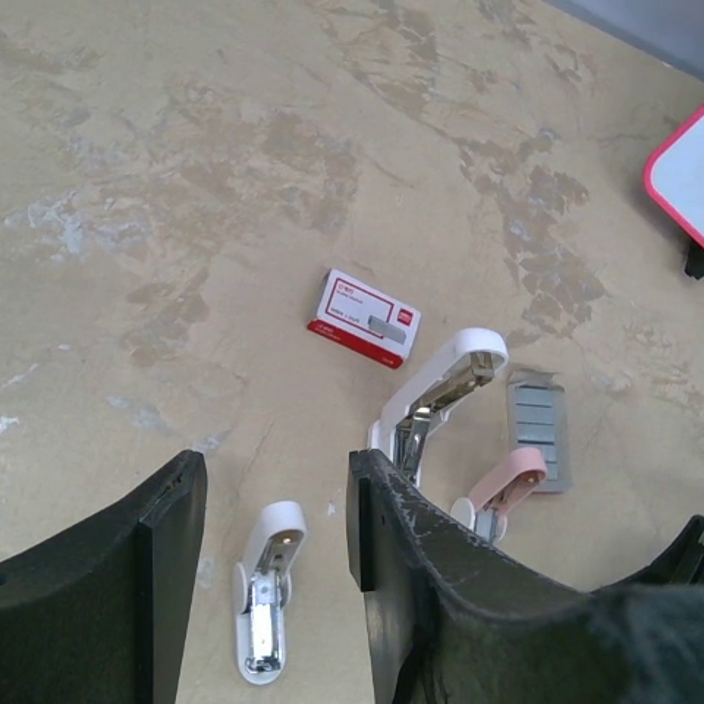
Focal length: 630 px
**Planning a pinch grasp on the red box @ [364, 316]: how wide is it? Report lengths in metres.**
Approximately 0.041 metres

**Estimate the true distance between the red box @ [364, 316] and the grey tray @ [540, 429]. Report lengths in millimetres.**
Approximately 156 millimetres

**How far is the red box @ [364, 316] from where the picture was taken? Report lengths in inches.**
Approximately 16.1 inches

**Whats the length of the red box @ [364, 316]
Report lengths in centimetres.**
Approximately 6.8 centimetres

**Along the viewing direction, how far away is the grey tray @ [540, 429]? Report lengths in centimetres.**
Approximately 44.9 centimetres

